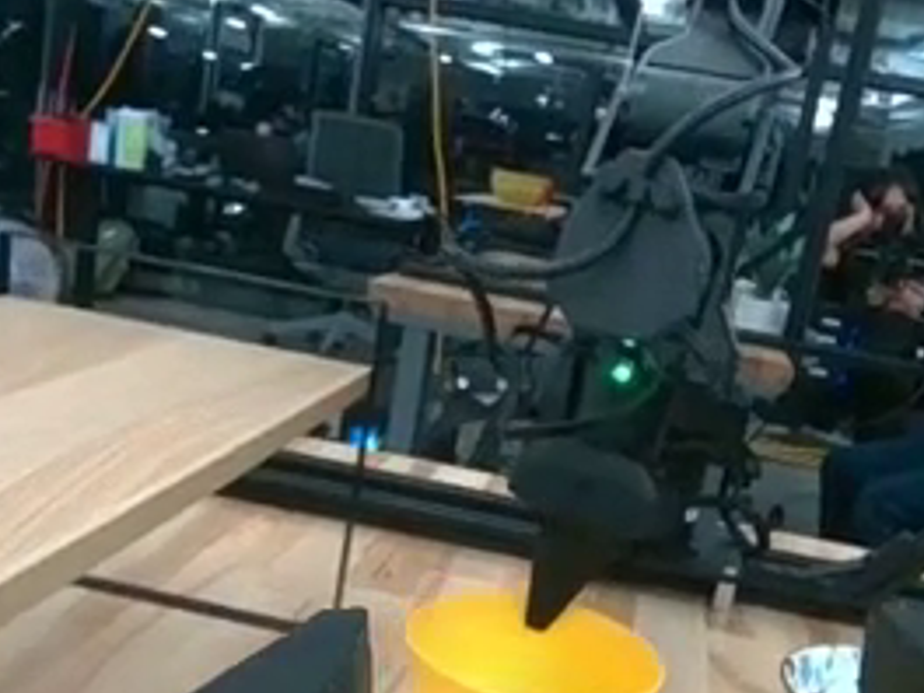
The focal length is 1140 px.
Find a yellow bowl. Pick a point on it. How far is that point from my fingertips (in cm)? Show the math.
Where the fingertips would meet: at (629, 665), depth ≈ 11.0 cm
Yellow bowl: at (568, 670), depth ≈ 56.6 cm
Ahead = object depth − fingertip depth = 56.6 − 11.0 = 45.6 cm
Right of the fingertips ≈ 1.2 cm
Down from the fingertips ≈ 8.2 cm
Straight-line distance = √(ahead² + right² + down²) = √(45.6² + 1.2² + 8.2²) = 46.3 cm
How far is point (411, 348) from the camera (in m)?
2.295
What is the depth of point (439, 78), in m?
4.162
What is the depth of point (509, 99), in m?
4.211
